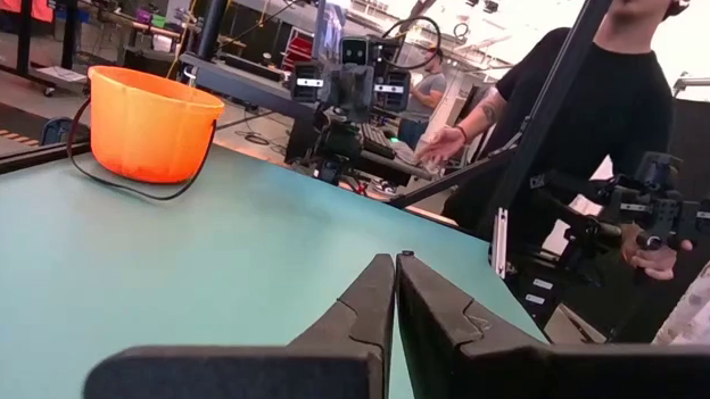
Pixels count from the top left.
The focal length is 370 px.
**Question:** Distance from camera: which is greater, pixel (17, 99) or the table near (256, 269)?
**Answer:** pixel (17, 99)

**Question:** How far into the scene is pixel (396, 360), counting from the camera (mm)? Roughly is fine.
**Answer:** about 358 millimeters

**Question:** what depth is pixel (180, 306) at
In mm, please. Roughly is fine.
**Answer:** about 351 millimeters

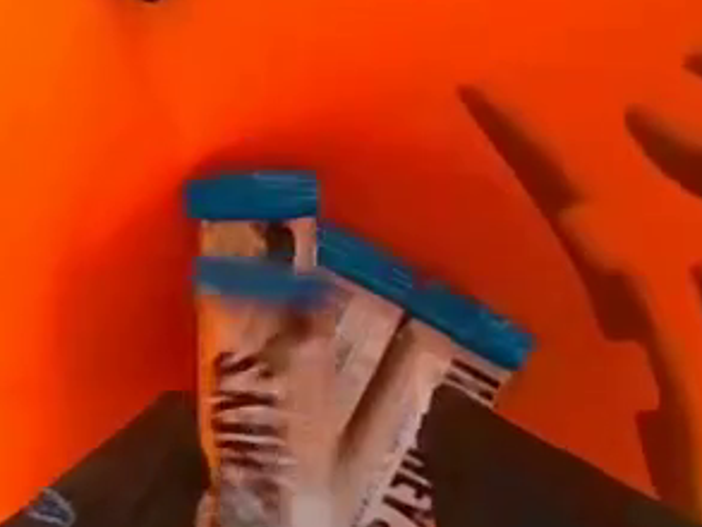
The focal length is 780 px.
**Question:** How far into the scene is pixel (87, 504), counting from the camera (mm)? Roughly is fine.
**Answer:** about 68 millimeters

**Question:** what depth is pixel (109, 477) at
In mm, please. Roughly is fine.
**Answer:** about 74 millimeters

